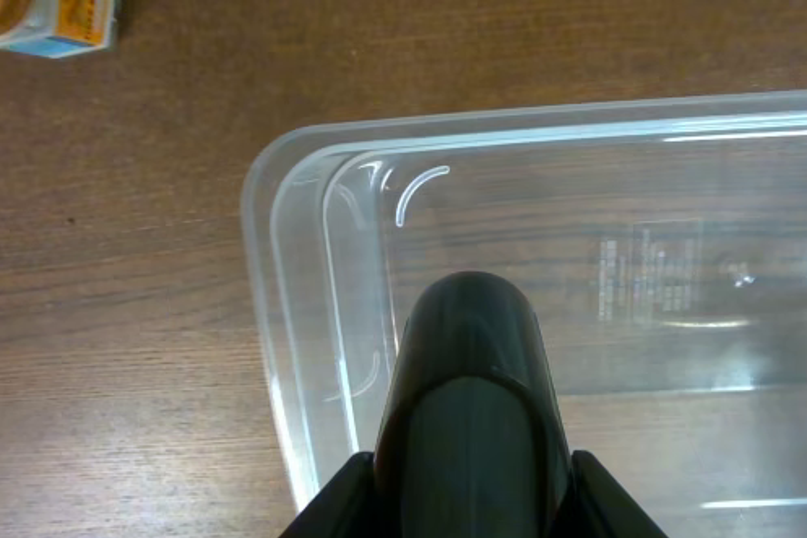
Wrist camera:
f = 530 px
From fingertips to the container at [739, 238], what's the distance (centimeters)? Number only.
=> 17.3
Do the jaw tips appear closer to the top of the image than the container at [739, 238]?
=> no
